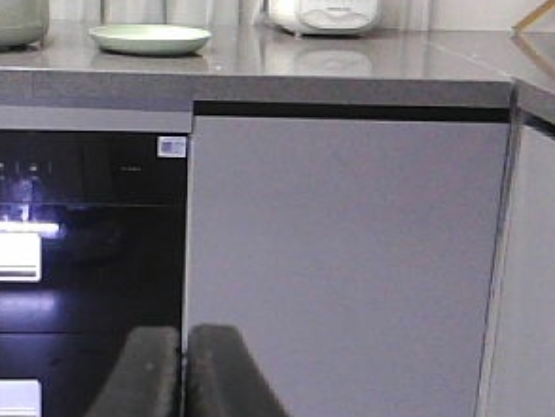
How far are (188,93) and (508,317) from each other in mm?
566

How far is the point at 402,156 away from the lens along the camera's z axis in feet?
4.513

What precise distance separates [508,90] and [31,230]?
711 mm

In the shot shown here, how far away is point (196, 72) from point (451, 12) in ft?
2.767

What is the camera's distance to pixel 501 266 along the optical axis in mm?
1430

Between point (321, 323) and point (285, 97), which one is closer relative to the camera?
point (285, 97)

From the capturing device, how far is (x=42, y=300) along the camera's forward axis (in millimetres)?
1377

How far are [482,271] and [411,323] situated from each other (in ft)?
0.426

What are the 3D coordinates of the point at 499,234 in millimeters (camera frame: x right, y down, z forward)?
(324, 37, 1427)

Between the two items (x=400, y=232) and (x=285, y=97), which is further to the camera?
(x=400, y=232)

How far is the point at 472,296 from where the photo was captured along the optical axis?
146.1cm

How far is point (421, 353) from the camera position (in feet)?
4.864

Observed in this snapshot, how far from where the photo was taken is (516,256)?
1378 mm

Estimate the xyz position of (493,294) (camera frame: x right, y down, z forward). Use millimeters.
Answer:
(320, 128, 1454)

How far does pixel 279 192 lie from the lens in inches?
53.90

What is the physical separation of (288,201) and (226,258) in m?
0.126

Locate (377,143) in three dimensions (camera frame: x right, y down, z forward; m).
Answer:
(0.143, -0.095, 1.365)

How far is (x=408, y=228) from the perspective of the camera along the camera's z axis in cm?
141.3

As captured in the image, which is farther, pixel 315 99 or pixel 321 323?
pixel 321 323

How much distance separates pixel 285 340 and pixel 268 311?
0.055 meters

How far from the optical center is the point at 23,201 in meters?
1.326
